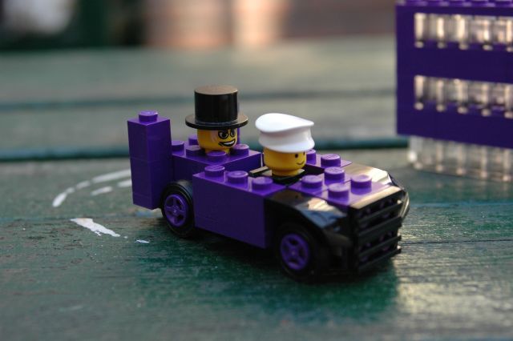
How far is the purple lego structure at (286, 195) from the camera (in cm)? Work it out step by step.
Edge pixels: (127, 132), (399, 233)
Real size ≈ 7.1 cm
Apparent size = √((399 - 127)² + (233 - 132)²) = 290 px
Focal length ≈ 1110 px
Depth = focal length × real size / apparent size = 1110 × 7.1 / 290 = 27.2 cm
